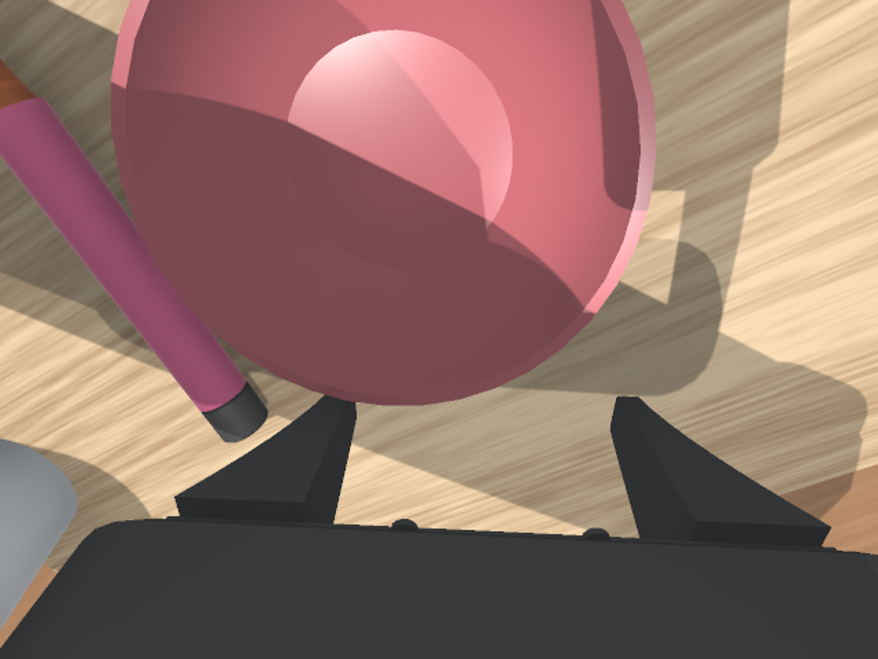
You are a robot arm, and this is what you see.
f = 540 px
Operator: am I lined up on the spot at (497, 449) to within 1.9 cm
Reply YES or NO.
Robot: NO
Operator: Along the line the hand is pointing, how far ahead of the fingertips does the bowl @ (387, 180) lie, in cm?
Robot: 1.9 cm
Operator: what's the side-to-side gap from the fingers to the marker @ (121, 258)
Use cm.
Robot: left 10.0 cm
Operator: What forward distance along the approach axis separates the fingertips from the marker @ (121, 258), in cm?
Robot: 1.0 cm
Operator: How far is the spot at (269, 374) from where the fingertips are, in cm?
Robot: 7.5 cm
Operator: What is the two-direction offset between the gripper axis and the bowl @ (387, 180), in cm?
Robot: left 2.7 cm, up 5.9 cm
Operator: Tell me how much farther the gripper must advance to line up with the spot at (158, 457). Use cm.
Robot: 2.6 cm
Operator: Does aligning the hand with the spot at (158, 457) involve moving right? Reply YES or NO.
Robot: NO
